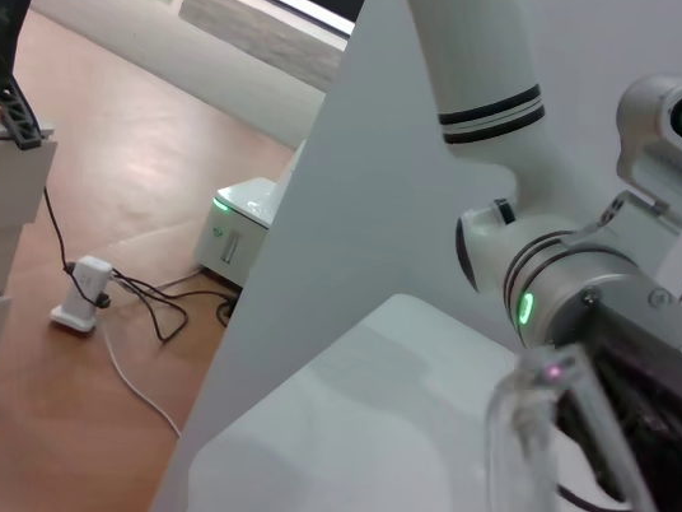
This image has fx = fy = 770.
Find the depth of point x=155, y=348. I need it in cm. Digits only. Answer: 180.1
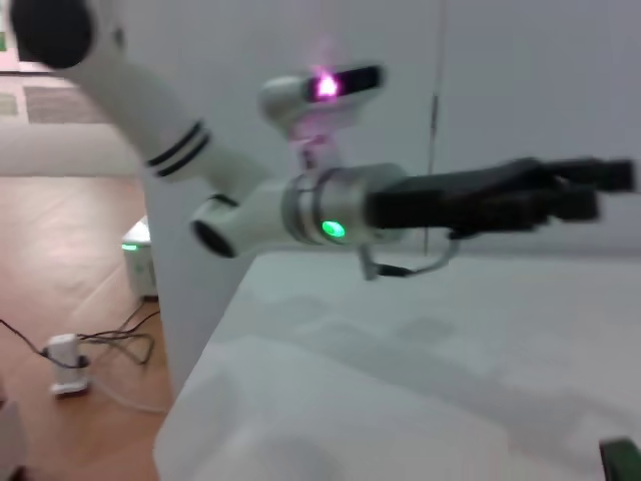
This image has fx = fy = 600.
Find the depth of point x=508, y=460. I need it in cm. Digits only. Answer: 43.5
